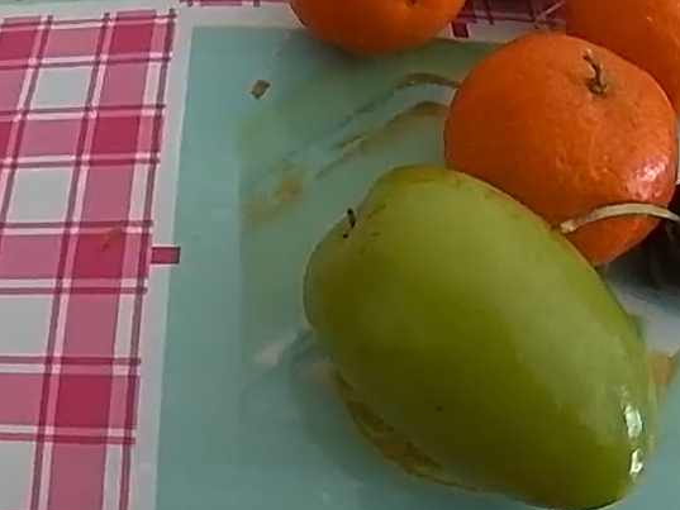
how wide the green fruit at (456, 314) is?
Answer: In reality, the green fruit at (456, 314) is 3.4 cm wide.
